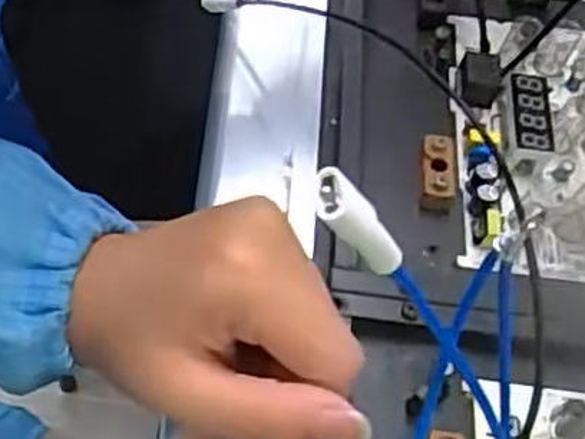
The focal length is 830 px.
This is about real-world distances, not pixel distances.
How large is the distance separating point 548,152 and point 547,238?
37 mm

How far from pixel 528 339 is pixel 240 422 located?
12.5 centimetres

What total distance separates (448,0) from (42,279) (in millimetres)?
243

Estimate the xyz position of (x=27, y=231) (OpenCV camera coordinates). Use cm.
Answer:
(-9.0, 0.4, 27.2)

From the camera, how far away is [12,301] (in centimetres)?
26.6

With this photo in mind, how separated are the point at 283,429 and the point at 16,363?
9.5cm

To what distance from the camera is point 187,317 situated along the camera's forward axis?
0.796 ft

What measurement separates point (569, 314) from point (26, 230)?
20.6 cm

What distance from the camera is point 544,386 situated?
0.315m

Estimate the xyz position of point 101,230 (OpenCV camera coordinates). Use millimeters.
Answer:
(-69, 4, 291)

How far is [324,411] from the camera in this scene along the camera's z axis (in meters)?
0.236

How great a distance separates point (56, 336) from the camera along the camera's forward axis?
26.9 centimetres

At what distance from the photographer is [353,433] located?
236 millimetres

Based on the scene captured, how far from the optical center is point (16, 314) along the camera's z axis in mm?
266

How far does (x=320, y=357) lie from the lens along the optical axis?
241 millimetres

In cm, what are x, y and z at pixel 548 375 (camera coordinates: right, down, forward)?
(9.3, 5.7, 31.5)

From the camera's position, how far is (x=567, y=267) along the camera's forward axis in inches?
13.67
